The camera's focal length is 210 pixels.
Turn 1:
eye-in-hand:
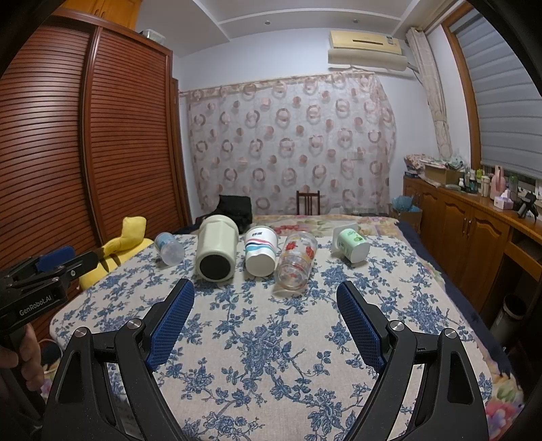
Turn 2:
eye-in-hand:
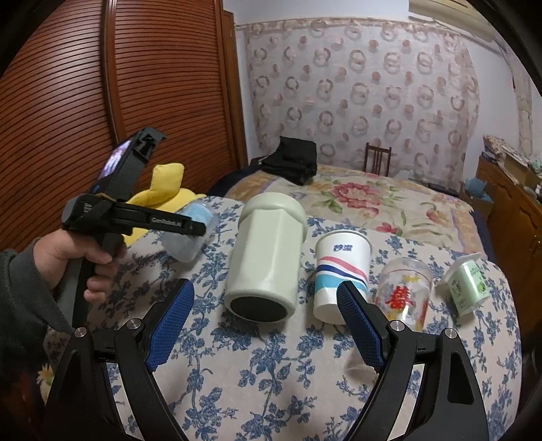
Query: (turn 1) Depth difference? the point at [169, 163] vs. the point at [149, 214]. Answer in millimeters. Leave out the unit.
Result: 187
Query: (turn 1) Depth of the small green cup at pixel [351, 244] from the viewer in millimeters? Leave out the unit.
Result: 354
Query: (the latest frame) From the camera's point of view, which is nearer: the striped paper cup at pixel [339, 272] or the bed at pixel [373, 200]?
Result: striped paper cup
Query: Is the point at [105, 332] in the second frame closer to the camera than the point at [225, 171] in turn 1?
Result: yes
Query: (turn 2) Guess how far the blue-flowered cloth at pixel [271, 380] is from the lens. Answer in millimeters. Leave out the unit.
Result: 149
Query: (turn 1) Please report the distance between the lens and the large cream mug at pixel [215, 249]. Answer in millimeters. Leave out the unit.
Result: 329
